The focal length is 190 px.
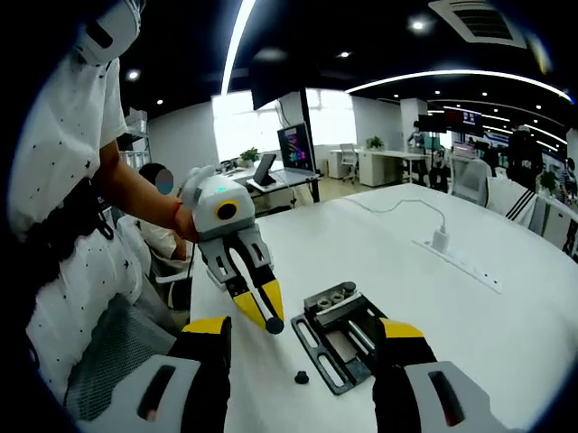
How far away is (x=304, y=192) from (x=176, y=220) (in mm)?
2083

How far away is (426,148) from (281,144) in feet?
10.47

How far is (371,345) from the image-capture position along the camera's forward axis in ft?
0.64

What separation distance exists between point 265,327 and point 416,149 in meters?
4.30

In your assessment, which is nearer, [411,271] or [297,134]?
[411,271]

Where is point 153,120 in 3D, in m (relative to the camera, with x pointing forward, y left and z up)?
(2.784, 3.140, 2.381)

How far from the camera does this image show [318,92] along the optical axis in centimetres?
375.7

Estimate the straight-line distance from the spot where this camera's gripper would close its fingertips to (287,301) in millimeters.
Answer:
225

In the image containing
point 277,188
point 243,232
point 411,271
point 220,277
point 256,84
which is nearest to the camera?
point 220,277

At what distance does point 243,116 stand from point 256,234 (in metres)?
4.32

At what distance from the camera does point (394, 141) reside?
191.50 inches

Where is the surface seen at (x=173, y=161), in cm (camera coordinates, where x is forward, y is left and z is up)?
(334.4, 266.2, 146.0)

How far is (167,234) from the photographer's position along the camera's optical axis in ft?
2.52

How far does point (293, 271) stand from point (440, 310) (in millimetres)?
315

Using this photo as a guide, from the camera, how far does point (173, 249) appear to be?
769mm

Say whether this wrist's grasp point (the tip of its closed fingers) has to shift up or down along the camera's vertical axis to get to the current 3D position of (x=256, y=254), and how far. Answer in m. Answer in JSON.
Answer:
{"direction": "up", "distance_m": 0.030}

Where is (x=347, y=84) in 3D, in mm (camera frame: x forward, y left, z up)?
(3522, -1202, 3483)

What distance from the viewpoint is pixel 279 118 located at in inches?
151.14

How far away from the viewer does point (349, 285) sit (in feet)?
0.89

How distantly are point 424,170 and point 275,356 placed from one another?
4161 millimetres

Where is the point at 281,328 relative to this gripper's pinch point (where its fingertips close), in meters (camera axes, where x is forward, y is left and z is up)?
(0.055, 0.020, -0.042)

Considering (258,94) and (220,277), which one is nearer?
(220,277)

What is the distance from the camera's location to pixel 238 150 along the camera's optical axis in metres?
3.84

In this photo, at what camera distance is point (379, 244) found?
18.54 inches

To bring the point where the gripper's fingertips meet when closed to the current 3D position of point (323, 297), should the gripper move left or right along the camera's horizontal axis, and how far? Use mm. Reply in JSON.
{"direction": "right", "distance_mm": 37}

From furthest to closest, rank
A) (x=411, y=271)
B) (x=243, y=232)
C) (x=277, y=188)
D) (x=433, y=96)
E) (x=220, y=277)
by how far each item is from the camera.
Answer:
(x=433, y=96), (x=277, y=188), (x=411, y=271), (x=243, y=232), (x=220, y=277)

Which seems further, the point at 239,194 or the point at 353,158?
the point at 353,158
